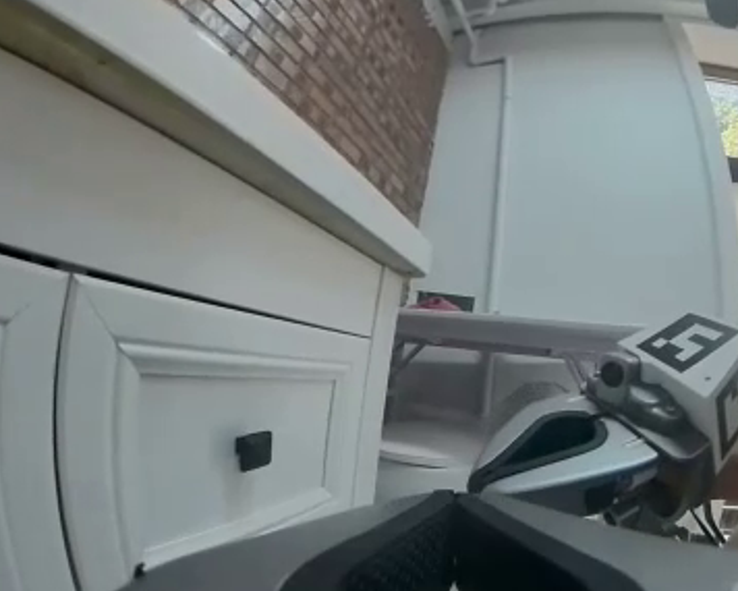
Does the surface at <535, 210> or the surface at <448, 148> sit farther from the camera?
the surface at <448, 148>
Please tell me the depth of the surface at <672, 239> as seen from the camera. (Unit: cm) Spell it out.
seventy-two centimetres
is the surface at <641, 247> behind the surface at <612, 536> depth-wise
yes
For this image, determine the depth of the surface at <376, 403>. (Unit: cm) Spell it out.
thirty-five centimetres
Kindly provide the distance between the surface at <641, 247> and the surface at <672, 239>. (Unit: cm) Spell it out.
twelve centimetres
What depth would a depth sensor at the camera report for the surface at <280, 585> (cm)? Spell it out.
five centimetres
